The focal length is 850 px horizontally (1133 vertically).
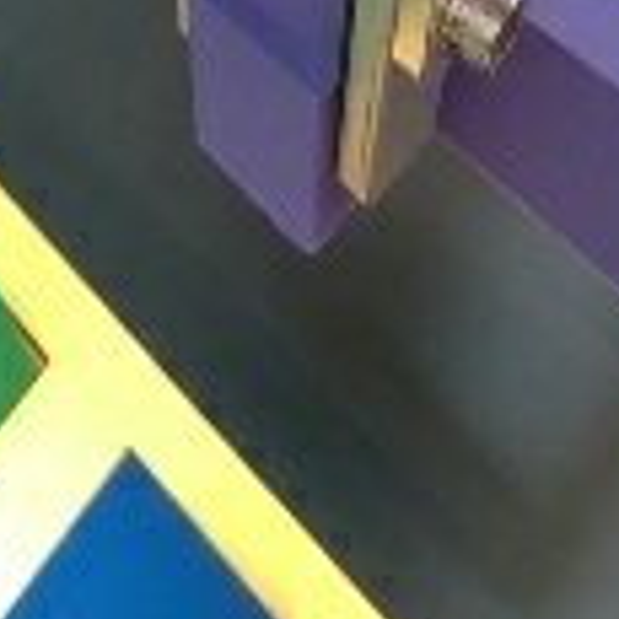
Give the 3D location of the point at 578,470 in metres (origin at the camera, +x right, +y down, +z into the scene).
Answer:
(0.066, 0.030, 0.216)

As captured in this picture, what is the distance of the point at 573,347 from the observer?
0.228 metres

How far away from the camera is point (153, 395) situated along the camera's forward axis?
0.166 metres

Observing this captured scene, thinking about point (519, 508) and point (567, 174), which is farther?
point (519, 508)

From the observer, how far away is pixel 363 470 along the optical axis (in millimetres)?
217

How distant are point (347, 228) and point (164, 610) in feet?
0.430

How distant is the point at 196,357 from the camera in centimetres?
22.8

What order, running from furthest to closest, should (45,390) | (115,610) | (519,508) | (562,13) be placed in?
(519,508), (45,390), (562,13), (115,610)

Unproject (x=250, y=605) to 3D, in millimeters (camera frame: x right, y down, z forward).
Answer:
(-9, 32, 125)

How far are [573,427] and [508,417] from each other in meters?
0.016

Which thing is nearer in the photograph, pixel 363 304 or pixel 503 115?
pixel 503 115

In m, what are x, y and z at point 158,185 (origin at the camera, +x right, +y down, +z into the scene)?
(-0.045, -0.028, 0.248)

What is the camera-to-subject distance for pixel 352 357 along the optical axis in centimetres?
22.8

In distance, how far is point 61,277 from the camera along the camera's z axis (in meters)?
0.176

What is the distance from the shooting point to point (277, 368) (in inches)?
8.93

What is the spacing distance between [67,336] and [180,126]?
9.7 cm

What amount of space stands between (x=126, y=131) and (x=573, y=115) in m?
0.149

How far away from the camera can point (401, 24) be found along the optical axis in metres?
0.119

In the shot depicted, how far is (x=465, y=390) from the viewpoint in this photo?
224 mm

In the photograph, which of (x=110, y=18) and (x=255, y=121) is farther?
(x=110, y=18)

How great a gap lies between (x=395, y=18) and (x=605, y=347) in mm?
132

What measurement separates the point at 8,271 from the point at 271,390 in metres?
0.076

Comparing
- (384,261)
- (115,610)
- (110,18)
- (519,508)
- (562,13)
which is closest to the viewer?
(115,610)
